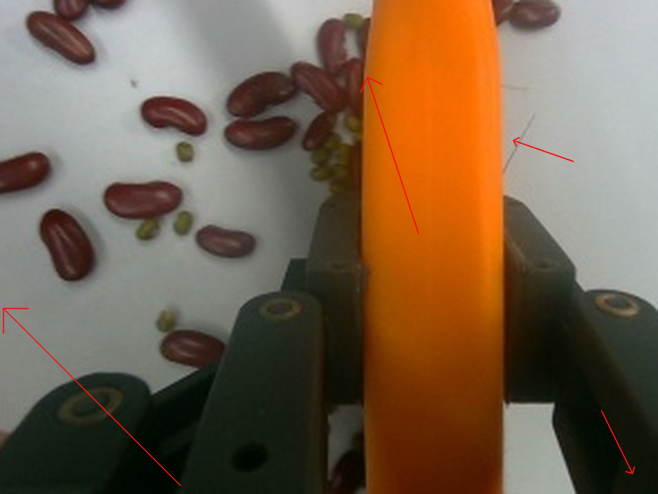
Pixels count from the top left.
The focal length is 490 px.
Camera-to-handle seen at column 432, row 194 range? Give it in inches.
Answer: approximately 2.4 inches
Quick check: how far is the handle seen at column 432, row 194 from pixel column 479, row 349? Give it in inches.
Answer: approximately 0.8 inches
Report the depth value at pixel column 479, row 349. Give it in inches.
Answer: approximately 2.4 inches
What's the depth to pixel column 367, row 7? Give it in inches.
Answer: approximately 5.2 inches
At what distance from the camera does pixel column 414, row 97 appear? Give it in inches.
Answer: approximately 2.4 inches
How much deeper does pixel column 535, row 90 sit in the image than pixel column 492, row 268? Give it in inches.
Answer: approximately 3.3 inches
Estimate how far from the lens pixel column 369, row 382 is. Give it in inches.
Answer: approximately 2.6 inches
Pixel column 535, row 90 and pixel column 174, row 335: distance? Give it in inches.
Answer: approximately 4.9 inches
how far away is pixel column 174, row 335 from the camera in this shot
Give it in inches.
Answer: approximately 4.8 inches
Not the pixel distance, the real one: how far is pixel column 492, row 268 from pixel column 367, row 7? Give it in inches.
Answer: approximately 4.0 inches
